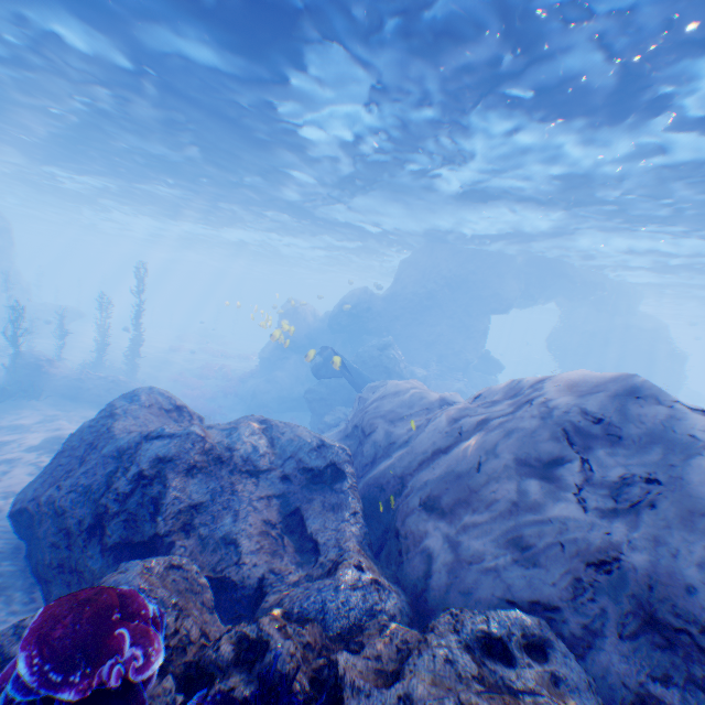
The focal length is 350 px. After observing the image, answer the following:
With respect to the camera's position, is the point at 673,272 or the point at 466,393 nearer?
the point at 466,393

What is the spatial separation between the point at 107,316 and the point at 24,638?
88.6 ft

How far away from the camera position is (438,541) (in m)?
4.28

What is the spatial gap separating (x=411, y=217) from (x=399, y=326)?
8167 millimetres

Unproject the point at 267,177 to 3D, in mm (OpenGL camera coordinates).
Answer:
(-4602, 9411, -19000)

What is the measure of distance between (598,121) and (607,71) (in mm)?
2145

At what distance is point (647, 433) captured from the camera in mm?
4215

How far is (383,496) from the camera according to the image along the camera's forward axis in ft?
20.4

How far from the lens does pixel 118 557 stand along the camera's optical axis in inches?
179

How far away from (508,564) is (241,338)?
5857 cm

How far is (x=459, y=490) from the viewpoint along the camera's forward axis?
15.4 ft

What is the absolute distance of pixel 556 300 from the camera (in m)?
33.3

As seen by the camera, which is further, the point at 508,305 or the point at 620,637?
the point at 508,305

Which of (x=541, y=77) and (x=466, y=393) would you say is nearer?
(x=541, y=77)

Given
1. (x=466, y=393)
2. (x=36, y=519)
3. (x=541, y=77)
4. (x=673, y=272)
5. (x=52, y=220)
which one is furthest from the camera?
(x=52, y=220)

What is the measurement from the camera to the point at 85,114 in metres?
14.9

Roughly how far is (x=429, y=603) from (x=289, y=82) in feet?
43.4

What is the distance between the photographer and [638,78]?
8.53 m

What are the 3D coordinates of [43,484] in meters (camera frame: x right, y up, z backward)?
(-5.04, -2.15, -5.75)

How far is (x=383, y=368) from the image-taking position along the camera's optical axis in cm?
2122

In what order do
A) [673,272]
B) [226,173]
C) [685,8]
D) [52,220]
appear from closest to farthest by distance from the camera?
[685,8] → [226,173] → [673,272] → [52,220]

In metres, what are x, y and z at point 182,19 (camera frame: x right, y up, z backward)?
(-4.31, 8.44, -8.93)

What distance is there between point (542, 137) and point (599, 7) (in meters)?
4.72
